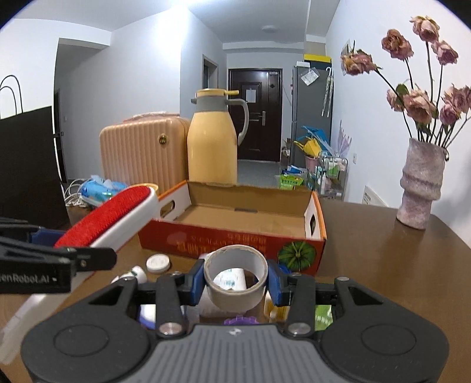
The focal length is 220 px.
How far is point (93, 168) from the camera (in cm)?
320.8
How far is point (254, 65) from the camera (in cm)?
382.4
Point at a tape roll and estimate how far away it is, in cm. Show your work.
Position in the image: (247, 258)
Edge pixels: (235, 244), (235, 312)
Size in the image = 312 - 244 = 68 px
Real size: about 4.3 cm
Depth = focal length * real size / size in the image = 220 * 4.3 / 68 = 13.9 cm
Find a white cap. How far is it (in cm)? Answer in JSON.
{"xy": [157, 264], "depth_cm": 33.6}
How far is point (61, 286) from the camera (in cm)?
8.9
